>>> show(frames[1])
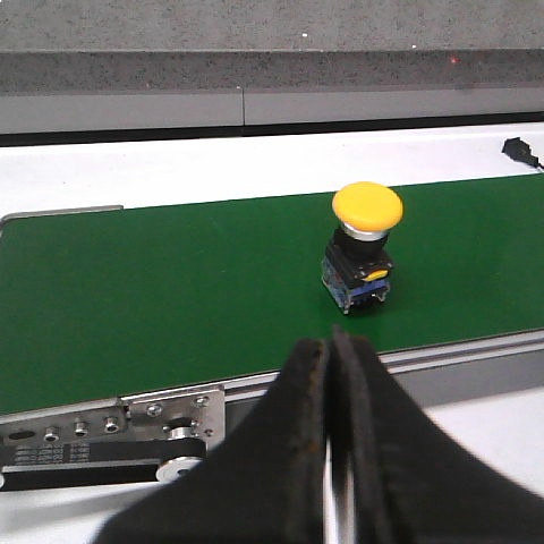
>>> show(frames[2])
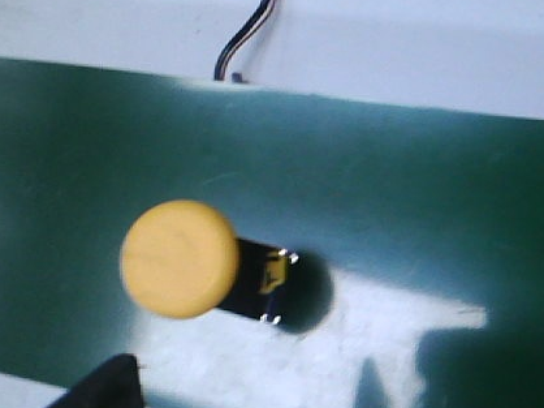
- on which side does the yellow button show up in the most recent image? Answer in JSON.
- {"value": "left"}
